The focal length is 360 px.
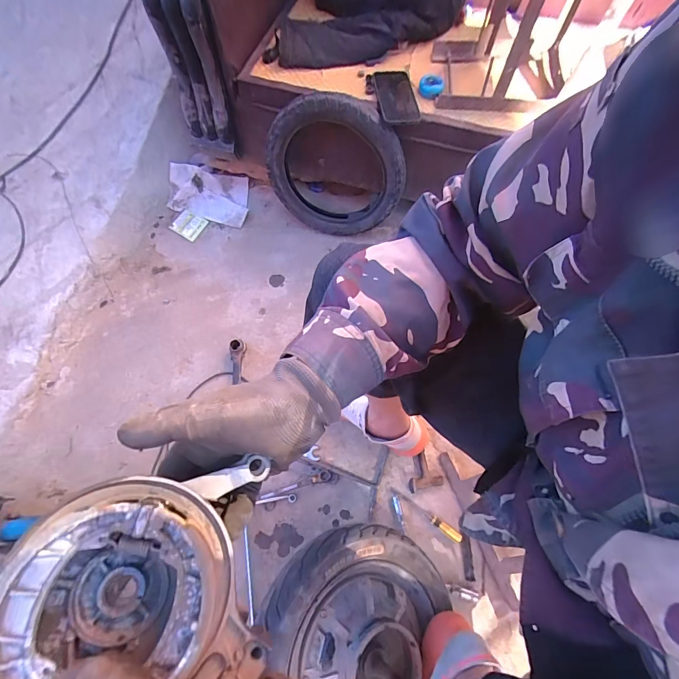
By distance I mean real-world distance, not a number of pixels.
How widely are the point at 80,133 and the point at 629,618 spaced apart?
137.9 centimetres

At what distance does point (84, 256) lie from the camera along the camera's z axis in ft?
3.059

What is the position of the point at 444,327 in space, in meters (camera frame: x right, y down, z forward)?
(0.099, -0.011, 0.344)

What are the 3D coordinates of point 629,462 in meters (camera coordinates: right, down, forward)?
(0.159, 0.068, 0.201)

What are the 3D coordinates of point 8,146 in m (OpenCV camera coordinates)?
(-0.907, -0.530, 1.001)

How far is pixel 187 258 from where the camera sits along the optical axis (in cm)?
104.0

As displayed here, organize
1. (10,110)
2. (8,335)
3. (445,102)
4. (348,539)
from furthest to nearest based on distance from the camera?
(10,110) → (8,335) → (445,102) → (348,539)

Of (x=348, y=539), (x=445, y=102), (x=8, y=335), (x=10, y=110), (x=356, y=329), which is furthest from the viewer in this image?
(x=10, y=110)

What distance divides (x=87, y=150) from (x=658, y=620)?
1328 millimetres

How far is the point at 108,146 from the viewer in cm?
99.2

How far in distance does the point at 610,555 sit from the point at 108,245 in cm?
114.7

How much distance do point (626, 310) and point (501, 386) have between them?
0.735ft

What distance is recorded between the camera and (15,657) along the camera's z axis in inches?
7.11

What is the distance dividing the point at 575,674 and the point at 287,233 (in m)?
1.012

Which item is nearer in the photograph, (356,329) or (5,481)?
(356,329)

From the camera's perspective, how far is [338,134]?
84.2 centimetres

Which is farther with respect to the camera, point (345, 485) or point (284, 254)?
point (284, 254)

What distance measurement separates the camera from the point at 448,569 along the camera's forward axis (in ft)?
2.364

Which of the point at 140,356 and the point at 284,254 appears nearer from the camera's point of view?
the point at 140,356

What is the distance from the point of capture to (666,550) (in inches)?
5.90

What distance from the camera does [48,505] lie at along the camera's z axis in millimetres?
796

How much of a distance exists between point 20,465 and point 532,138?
112.5 cm

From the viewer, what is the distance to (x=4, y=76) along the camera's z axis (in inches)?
39.61
